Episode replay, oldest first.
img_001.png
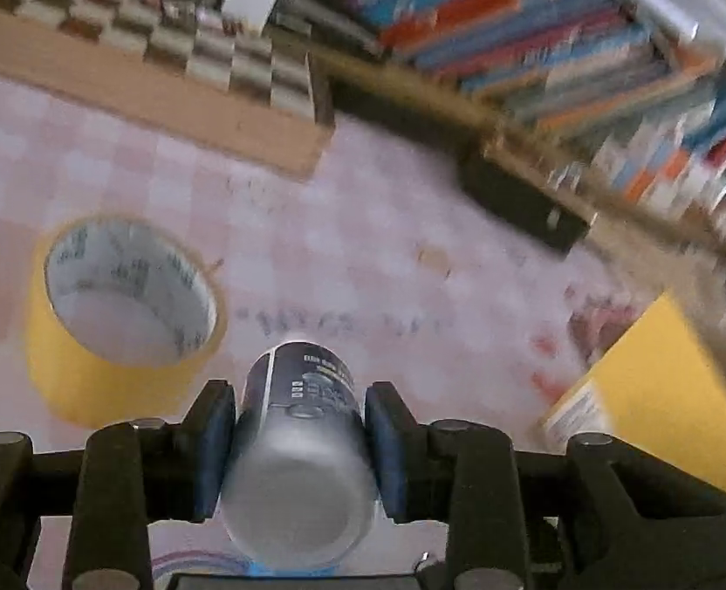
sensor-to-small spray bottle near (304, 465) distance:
11.2 centimeters
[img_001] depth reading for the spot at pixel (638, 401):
32.3 centimeters
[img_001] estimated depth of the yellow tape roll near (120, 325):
28.7 centimeters
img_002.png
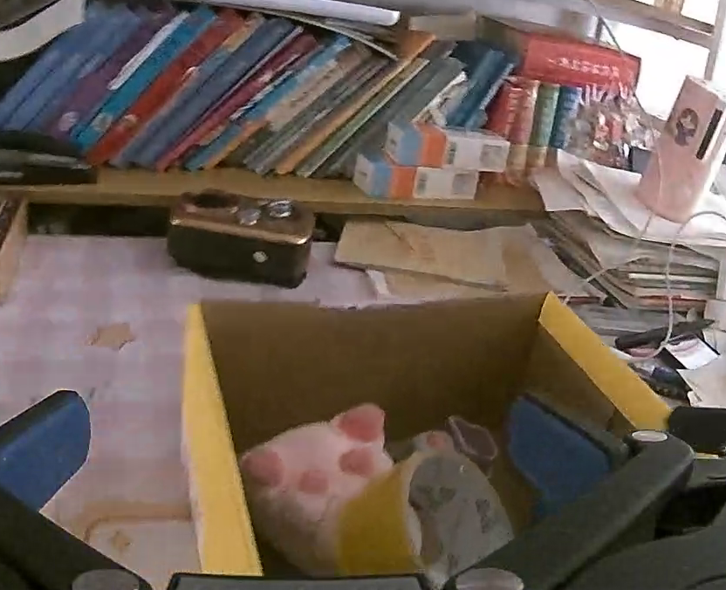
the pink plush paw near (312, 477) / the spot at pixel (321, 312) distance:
9.7 centimeters
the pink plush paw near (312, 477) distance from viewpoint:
31.5 centimeters
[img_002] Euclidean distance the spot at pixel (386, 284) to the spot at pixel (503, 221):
23.6 centimeters
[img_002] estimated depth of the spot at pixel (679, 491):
8.6 centimeters
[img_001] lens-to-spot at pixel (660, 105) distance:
71.7 centimeters
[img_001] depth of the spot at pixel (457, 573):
6.6 centimeters
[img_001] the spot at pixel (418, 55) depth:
64.1 centimeters
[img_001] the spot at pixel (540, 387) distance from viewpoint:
42.3 centimeters
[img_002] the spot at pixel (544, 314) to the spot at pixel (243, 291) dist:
28.4 centimeters
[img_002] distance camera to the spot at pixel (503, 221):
80.8 centimeters
